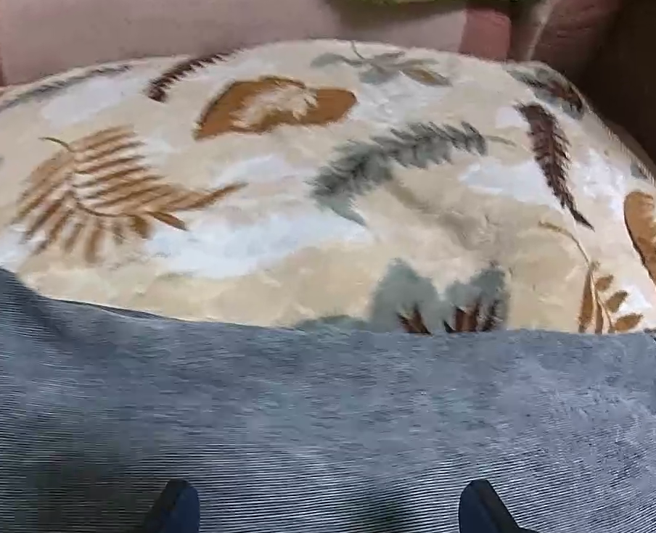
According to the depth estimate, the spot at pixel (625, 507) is 14.7cm from the camera.
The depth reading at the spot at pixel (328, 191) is 27.9cm.
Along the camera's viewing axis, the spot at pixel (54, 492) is 12.1cm out.
